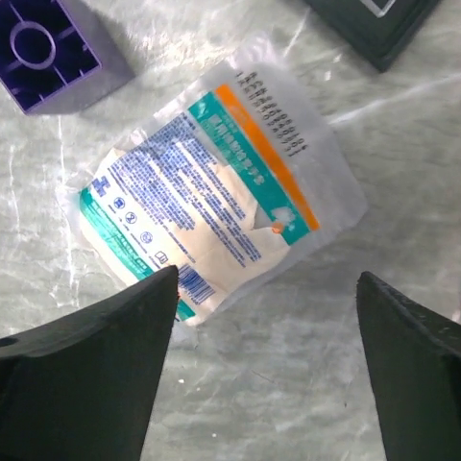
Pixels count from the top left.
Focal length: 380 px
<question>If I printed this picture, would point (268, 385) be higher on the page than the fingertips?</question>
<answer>No.</answer>
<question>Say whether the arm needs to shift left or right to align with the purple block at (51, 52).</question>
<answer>The purple block at (51, 52)? left.</answer>
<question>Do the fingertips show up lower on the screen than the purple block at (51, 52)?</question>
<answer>Yes.</answer>
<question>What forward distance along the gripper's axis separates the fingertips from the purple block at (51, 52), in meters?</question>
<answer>About 0.047 m along the axis.</answer>
